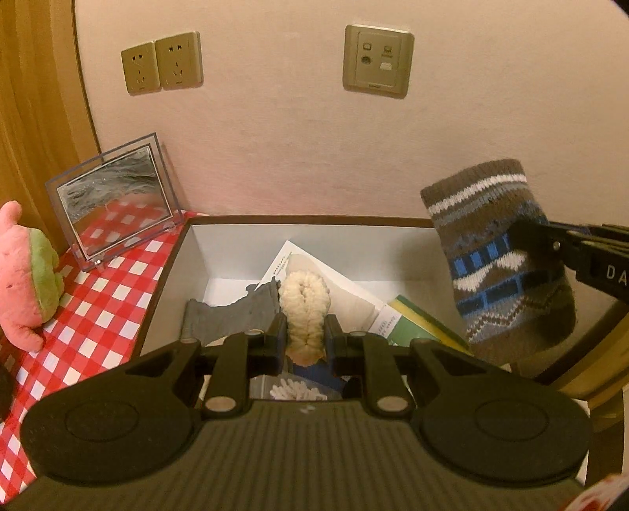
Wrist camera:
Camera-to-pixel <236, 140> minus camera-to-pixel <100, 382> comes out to 0.375 m.
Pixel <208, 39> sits 0.325 m from the camera.
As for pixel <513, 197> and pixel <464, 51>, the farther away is pixel <464, 51>.
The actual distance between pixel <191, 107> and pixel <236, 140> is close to 0.097 m.
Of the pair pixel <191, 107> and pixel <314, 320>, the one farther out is pixel <191, 107>.
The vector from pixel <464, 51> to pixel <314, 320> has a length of 0.358 m.
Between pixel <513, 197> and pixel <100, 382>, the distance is 0.221 m.
